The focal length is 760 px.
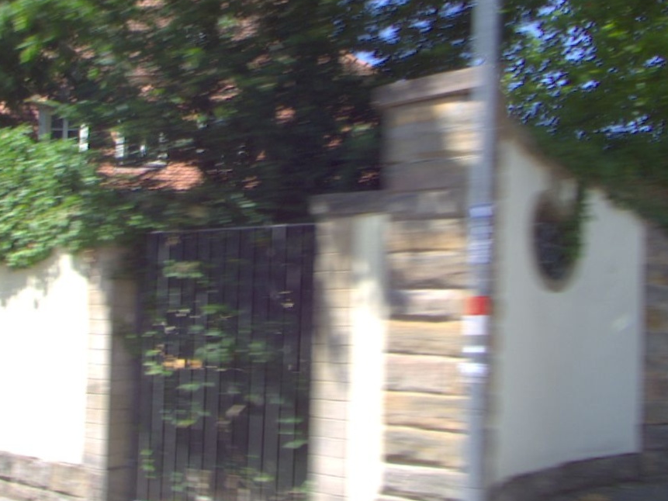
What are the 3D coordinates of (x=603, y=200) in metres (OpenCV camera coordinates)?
(2.34, -0.40, 7.29)

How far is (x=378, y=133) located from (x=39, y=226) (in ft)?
9.28

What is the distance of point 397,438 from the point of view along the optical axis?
4477mm

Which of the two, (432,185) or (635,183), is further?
(635,183)

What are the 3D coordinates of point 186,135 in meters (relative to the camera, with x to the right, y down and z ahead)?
(-1.15, -0.86, 5.91)

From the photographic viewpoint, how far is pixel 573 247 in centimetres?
685

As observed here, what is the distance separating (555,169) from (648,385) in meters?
2.50

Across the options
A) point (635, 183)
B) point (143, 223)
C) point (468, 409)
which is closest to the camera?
point (468, 409)

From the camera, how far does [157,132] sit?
19.0 ft

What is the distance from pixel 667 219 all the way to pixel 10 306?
615cm

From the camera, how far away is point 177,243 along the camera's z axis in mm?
5908

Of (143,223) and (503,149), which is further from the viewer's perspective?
(143,223)

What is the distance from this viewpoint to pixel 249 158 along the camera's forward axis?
22.0ft

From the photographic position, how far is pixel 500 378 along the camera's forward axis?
5.13 meters

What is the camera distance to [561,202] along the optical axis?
6.54 meters

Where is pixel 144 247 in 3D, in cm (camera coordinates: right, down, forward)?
(-150, -4, 591)

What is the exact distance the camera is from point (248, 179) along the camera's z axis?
5.98 metres

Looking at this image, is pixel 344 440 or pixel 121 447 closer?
pixel 344 440

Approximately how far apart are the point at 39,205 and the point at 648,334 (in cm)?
568

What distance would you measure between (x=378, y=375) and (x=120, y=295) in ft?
7.45

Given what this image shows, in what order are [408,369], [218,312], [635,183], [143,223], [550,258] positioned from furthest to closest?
[635,183], [550,258], [143,223], [218,312], [408,369]

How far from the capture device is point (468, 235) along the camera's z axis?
4.47 metres

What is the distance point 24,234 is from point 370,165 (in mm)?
2883
